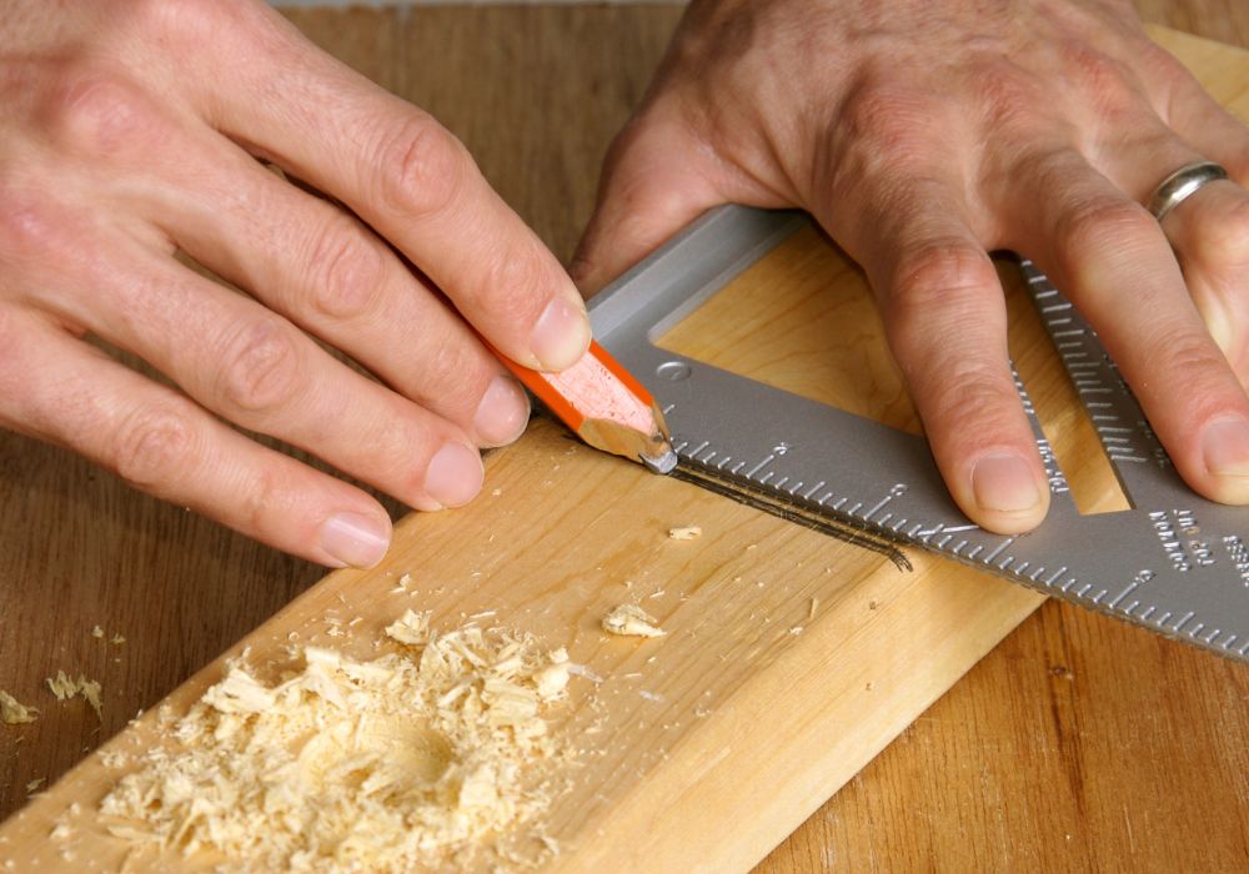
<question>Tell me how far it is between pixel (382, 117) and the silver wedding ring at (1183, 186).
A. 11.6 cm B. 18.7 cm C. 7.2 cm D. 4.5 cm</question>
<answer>B</answer>
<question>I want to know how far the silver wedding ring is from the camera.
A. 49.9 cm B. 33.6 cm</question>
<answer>A</answer>
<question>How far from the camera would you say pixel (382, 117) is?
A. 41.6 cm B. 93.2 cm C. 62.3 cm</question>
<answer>A</answer>
